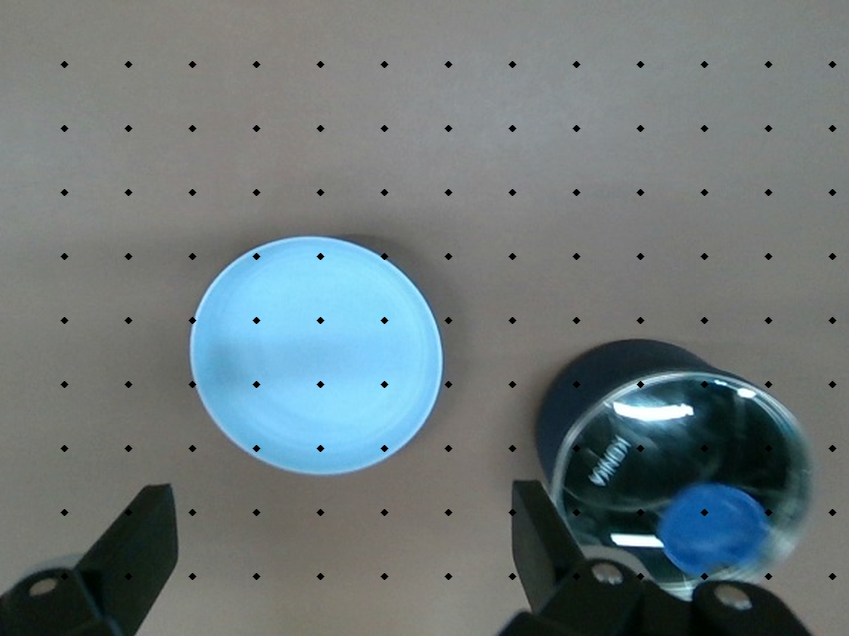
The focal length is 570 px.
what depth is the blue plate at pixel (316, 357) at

46.9 cm.

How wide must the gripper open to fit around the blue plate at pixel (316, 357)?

19.8 cm.

